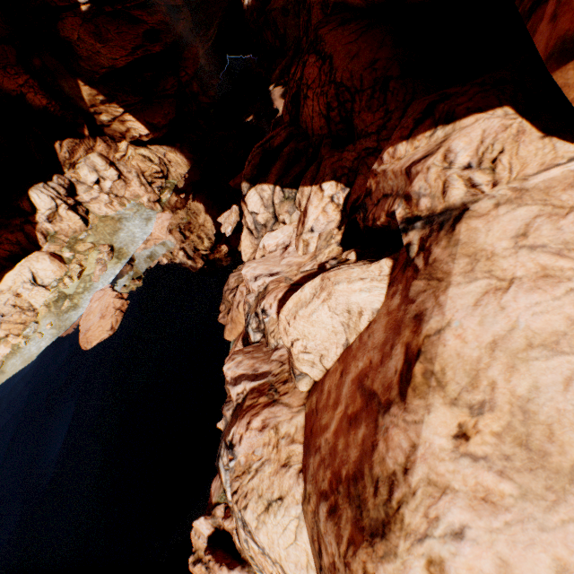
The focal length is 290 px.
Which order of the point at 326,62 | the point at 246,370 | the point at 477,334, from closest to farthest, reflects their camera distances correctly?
1. the point at 477,334
2. the point at 246,370
3. the point at 326,62

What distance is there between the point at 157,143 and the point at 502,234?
111 ft

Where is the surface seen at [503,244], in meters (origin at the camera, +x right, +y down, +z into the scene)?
(2.97, -0.58, 3.93)

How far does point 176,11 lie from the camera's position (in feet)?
82.8

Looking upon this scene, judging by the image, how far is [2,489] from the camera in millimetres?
15391

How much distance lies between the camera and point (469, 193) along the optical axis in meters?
4.66

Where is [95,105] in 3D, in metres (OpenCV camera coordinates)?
(-16.44, -15.59, 24.64)

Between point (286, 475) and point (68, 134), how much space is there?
31.8 metres

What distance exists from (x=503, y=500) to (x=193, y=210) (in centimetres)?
2692

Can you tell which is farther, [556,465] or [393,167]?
[393,167]

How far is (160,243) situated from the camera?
2438 cm

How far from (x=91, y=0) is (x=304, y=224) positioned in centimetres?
2587

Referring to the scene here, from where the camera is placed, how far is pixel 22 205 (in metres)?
22.7

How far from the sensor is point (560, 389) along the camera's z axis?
3.01 m

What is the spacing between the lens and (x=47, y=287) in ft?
76.4

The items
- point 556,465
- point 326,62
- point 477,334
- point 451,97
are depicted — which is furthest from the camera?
point 326,62

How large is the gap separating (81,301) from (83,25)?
20.8 meters

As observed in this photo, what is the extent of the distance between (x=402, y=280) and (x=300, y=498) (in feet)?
13.5

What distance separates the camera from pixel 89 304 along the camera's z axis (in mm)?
22234

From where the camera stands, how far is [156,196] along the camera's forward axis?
27656 mm

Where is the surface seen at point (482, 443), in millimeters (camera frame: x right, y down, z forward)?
(2044, 1633, 2994)

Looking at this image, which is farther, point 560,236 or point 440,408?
point 560,236
